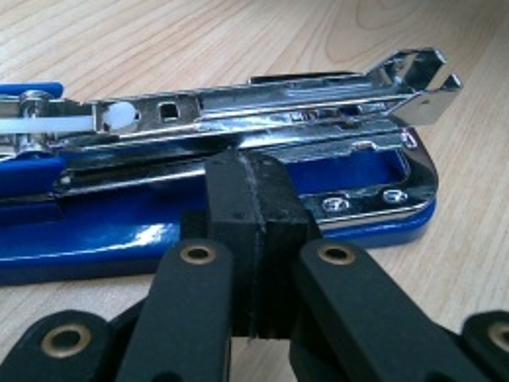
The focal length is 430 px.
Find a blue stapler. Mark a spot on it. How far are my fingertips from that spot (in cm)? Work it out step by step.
Where the fingertips would meet: pixel (235, 189), depth: about 11.2 cm
Blue stapler: pixel (69, 177), depth: about 10.1 cm
Ahead = object depth - fingertip depth = 10.1 - 11.2 = -1.1 cm
Right of the fingertips: about -4.0 cm
Down from the fingertips: about -0.3 cm
Distance = sqrt(ahead^2 + right^2 + down^2) = sqrt((-1.1)^2 + (-4.0)^2 + (-0.3)^2) = 4.2 cm
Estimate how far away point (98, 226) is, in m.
0.107
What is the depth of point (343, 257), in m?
0.071
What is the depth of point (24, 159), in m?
0.093
